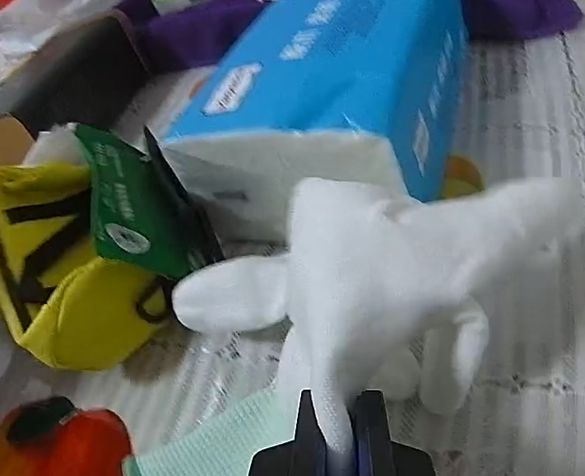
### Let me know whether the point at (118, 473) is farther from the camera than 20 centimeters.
No

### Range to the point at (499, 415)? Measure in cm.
12.8 centimeters

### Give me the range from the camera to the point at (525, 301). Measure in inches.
5.8 inches

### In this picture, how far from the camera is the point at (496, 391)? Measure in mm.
133 millimeters

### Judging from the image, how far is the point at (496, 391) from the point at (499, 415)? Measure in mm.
8 millimeters

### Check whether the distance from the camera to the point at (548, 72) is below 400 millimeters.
Yes

